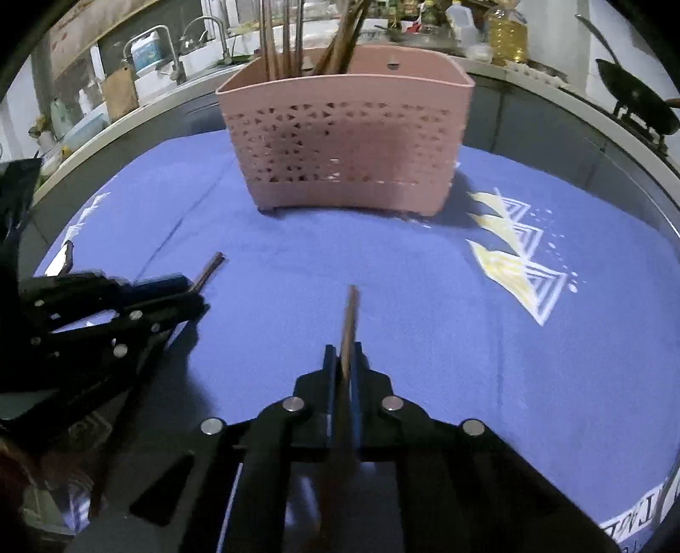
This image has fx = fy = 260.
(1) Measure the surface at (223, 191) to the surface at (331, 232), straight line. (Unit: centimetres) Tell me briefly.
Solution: Straight-line distance, the surface at (223, 191) to the surface at (331, 232): 13.4 cm.
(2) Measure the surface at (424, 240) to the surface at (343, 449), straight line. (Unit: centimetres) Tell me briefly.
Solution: Straight-line distance, the surface at (424, 240) to the surface at (343, 449): 13.6 cm.
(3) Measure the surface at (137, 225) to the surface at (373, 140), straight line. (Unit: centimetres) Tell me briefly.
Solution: Straight-line distance, the surface at (137, 225) to the surface at (373, 140): 25.8 cm.
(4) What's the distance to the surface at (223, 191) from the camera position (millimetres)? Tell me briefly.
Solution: The estimated depth of the surface at (223, 191) from the camera is 227 mm.
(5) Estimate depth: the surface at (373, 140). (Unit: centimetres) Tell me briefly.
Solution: The camera is separated from the surface at (373, 140) by 14.2 cm.
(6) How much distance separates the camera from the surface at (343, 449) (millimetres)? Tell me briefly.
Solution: The surface at (343, 449) has a depth from the camera of 104 mm.
